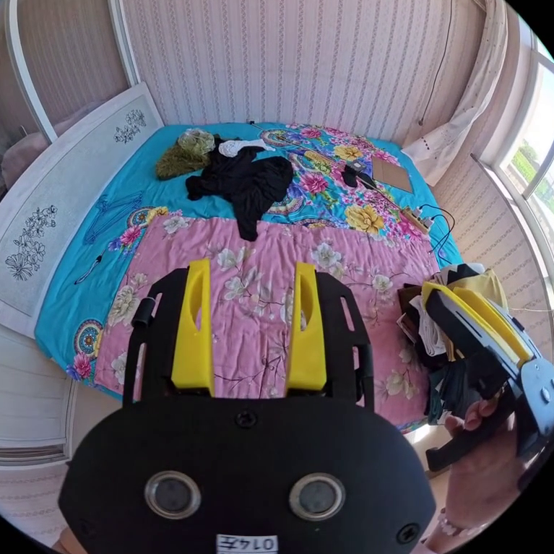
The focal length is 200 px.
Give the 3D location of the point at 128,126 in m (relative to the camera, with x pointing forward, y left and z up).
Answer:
(0.987, 1.099, 1.129)

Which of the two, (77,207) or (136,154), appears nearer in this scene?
(77,207)

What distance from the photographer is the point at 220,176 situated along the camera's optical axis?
1.029m

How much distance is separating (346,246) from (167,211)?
927 mm

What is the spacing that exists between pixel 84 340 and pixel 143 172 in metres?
1.115

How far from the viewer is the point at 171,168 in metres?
1.048

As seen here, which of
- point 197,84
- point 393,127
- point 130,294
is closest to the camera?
point 130,294

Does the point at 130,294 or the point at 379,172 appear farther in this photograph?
the point at 379,172

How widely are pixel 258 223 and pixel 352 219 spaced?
49.4 centimetres

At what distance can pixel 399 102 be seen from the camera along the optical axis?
45.09 inches

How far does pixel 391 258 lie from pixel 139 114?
6.760ft

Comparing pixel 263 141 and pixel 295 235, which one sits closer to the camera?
pixel 295 235

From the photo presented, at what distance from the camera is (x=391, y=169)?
4.183ft

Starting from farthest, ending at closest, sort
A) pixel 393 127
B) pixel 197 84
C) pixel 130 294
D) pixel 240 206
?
pixel 393 127 → pixel 197 84 → pixel 240 206 → pixel 130 294

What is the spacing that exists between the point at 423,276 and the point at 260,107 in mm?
1726

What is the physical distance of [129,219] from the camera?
2.980ft

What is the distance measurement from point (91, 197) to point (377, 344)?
1.727m

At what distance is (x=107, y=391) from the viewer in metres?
0.579

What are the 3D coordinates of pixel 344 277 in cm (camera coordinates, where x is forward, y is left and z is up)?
(84.2, -28.7, -0.3)

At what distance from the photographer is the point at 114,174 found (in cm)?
100.7

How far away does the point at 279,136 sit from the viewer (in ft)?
4.431

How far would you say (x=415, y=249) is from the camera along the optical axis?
96.2 cm

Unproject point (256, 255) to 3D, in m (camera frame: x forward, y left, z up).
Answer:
(0.856, 0.085, 0.091)
